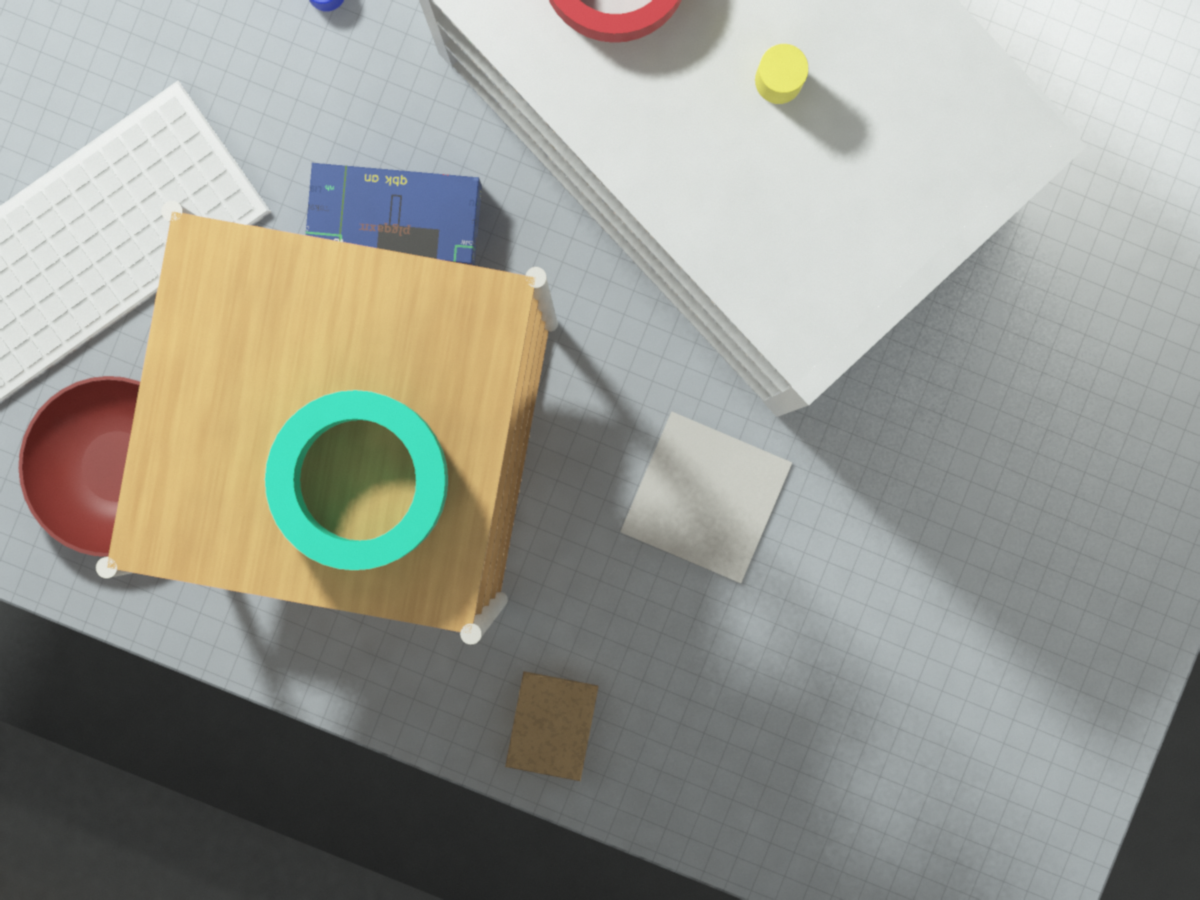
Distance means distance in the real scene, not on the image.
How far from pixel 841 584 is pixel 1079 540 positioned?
0.648ft

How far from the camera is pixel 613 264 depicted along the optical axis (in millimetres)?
2706

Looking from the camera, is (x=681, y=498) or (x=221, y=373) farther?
(x=681, y=498)

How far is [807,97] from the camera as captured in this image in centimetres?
229.3

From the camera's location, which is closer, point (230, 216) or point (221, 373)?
point (221, 373)

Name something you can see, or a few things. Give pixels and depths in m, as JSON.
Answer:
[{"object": "tile", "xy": [706, 497], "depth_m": 2.699}, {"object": "cylinder", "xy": [781, 73], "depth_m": 2.225}]

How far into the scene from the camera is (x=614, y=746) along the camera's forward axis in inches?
106.37

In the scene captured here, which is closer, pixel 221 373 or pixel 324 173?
pixel 221 373

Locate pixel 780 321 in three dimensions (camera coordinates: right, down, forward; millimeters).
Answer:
(125, -89, 2292)

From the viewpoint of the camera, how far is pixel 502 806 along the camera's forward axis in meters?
3.619

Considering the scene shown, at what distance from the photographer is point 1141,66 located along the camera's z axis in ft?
8.883

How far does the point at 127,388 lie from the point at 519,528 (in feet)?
1.104

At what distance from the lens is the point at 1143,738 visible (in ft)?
8.865

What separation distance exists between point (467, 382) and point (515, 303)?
0.192 ft

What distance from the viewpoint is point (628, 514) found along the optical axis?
269.9 centimetres

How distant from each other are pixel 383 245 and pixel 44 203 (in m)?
0.286

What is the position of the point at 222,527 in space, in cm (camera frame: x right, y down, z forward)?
(-23.8, 4.9, 209.3)

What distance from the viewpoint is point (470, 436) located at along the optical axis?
6.869 feet
